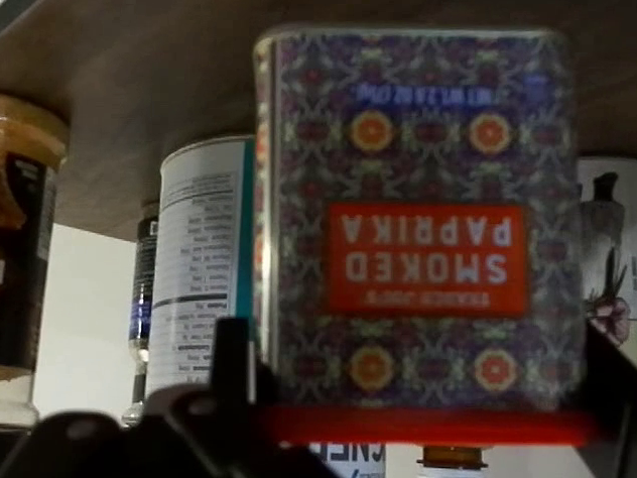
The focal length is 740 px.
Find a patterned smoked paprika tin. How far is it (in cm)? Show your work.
Location: (426, 166)
Edges: (419, 29), (419, 406)
Size in pixels = 406 - 29 = 377 px
Physical size ≈ 7.1 cm
Distance from the camera = focal length * physical size / size in pixels = 740 * 7.1 / 377 = 13.9 cm
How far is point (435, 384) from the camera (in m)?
0.134
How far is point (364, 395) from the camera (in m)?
0.133
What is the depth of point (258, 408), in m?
0.132
